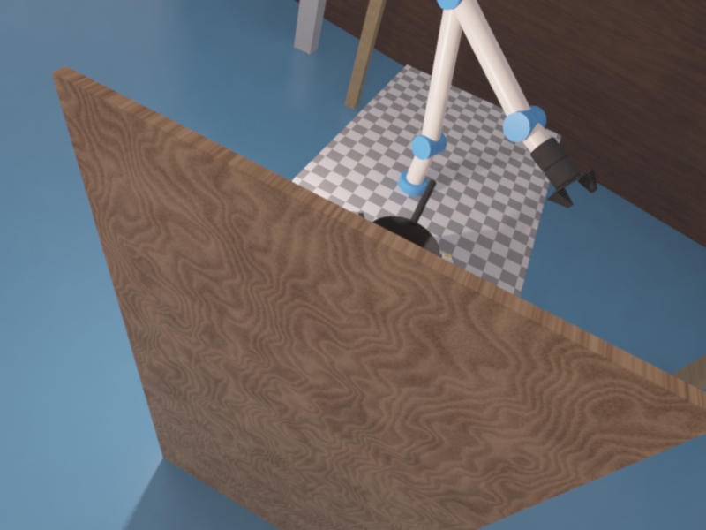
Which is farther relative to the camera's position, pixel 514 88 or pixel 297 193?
pixel 514 88

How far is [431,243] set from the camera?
1.194m

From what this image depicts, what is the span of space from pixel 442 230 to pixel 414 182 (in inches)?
7.28

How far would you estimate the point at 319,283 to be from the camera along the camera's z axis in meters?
0.541

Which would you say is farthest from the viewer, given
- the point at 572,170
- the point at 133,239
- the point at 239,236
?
the point at 572,170

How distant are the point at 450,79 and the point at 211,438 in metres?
1.138

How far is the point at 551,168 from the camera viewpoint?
107.4cm

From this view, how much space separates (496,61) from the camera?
42.78 inches

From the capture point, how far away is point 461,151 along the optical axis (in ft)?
5.554

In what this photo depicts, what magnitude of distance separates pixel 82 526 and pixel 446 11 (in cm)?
180.8

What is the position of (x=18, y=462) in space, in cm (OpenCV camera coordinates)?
(-108.1, 63.7, 145.3)

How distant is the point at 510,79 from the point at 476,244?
483 mm

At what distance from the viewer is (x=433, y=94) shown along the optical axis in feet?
4.075

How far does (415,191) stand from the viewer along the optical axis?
1438 mm

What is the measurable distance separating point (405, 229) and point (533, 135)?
1.282ft

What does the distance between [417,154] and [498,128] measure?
0.695m

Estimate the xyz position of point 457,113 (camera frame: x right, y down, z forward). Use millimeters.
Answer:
(434, -629, 1870)

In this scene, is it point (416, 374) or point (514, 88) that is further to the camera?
point (514, 88)

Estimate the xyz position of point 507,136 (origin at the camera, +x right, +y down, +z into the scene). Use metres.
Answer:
(0.387, -0.321, 1.125)

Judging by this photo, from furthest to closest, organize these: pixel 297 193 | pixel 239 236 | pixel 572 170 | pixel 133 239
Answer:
pixel 572 170 → pixel 133 239 → pixel 239 236 → pixel 297 193

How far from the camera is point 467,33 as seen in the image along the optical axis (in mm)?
1104

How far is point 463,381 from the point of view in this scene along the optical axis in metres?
0.542

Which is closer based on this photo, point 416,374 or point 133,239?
point 416,374
